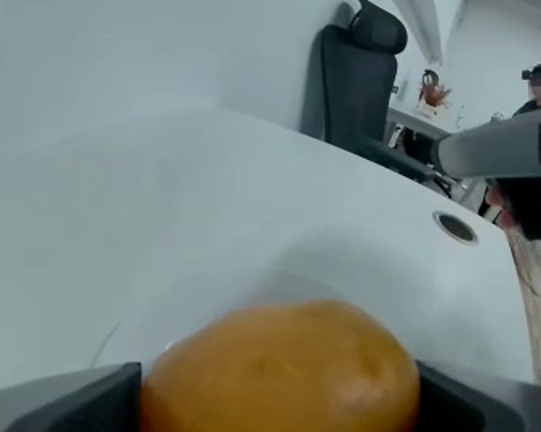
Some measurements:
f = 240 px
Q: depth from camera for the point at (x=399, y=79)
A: 65.4 inches, roughly.
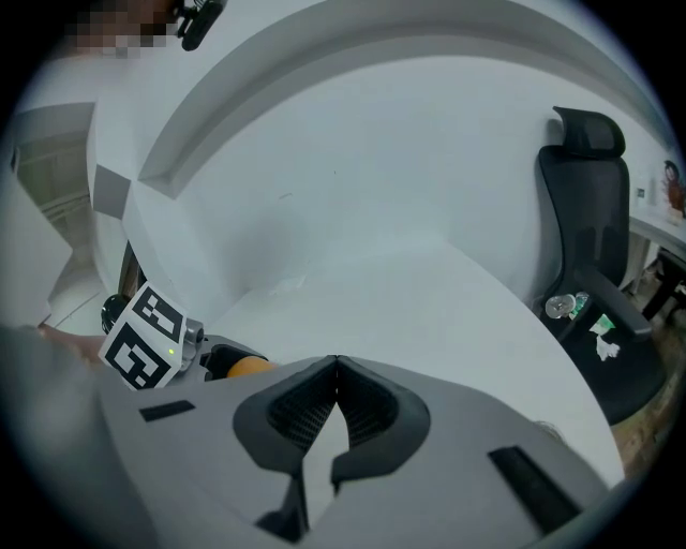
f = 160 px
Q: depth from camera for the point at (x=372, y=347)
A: 8.6 inches, roughly.
